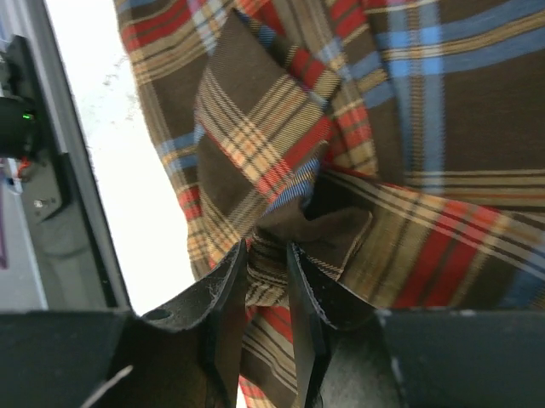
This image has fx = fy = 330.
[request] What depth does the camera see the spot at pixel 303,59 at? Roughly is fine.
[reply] That's 7 in.
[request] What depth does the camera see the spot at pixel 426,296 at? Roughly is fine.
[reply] That's 5 in.
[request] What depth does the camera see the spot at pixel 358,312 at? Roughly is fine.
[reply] That's 3 in.
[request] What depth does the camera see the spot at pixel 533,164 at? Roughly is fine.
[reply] That's 5 in.
